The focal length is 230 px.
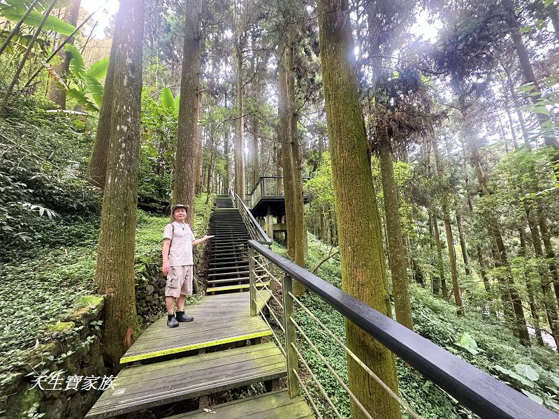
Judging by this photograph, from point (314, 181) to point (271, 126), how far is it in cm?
291

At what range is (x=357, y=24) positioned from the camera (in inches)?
125

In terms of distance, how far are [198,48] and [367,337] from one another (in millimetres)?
6654

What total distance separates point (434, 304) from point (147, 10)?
13.4 m

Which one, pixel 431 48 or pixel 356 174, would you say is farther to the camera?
pixel 431 48

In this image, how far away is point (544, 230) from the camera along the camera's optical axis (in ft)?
27.0

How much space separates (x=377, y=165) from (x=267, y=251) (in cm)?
670

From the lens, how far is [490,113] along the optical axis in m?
5.74

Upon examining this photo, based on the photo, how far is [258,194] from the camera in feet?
39.3

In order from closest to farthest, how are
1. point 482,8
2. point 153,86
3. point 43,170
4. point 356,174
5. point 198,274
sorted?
point 356,174 < point 482,8 < point 43,170 < point 198,274 < point 153,86

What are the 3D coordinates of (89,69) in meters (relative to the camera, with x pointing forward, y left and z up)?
(6.98, 5.71, 4.20)

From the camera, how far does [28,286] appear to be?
2809 mm

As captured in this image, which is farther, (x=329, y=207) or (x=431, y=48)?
(x=329, y=207)

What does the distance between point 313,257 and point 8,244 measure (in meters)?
9.30

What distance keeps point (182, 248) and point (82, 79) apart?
7426mm

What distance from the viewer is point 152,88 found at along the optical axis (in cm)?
1214

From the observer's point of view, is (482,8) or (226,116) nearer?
(482,8)

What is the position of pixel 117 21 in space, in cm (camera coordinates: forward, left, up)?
(344, 239, 278)

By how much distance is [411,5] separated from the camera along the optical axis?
3.13 m

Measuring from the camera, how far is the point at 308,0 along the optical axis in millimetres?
4020

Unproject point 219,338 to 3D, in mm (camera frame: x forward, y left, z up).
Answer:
(2703, 693, -1496)

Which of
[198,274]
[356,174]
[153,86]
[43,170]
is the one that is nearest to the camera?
[356,174]

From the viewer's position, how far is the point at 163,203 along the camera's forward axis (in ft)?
28.6
